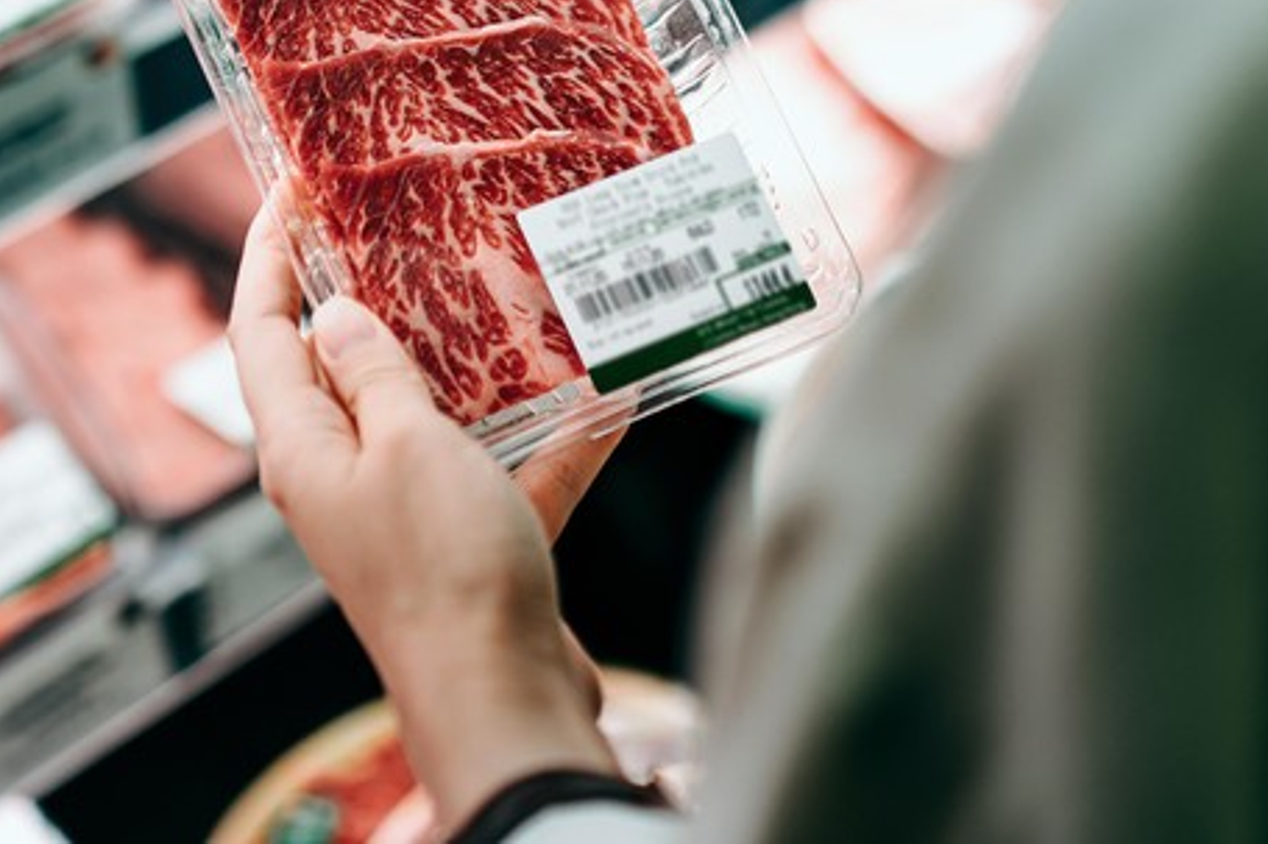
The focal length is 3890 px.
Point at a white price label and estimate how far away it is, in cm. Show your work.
Position in the image: (667, 263)
Edge pixels: (550, 291), (784, 232)
Span in pixels = sqrt((784 - 550)^2 + (291 - 232)^2) = 241 px
Actual span ≈ 5.5 cm
Distance = focal length * actual span / span in pixels = 3890 * 5.5 / 241 = 88.8 cm
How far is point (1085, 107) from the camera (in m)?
0.625
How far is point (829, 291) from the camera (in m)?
0.915
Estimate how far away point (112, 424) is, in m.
1.367
